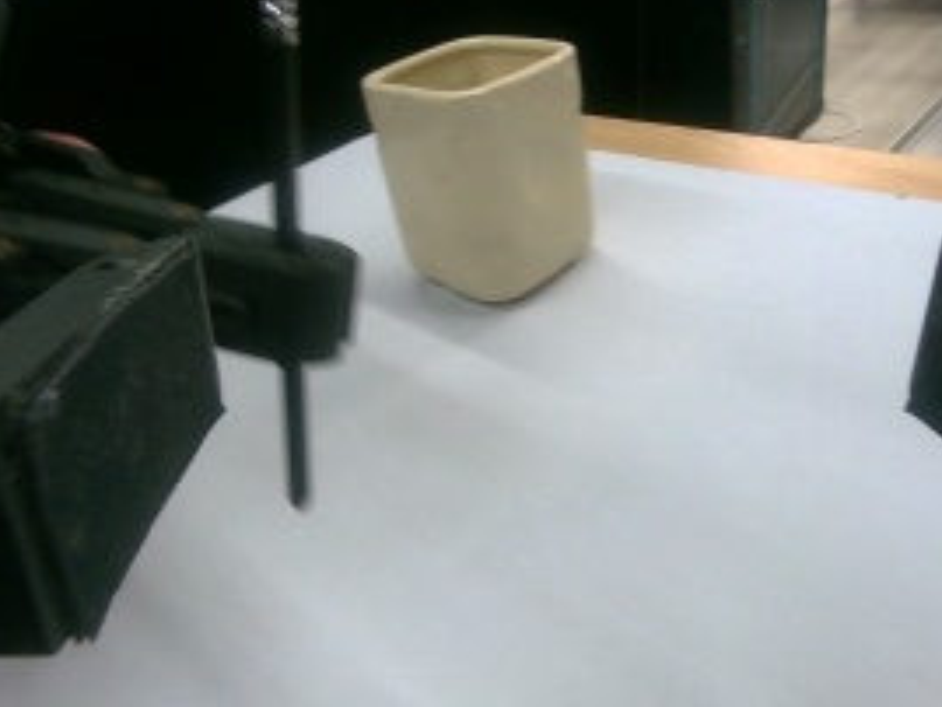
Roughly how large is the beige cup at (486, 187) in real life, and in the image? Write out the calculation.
Actual size ≈ 13.6 cm
Endpoints: (465, 39), (502, 299)
Size in the image = √((502 − 465)² + (299 − 39)²) = 263 px
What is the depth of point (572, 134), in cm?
35.4
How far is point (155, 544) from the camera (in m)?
0.28
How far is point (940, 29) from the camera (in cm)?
290.3
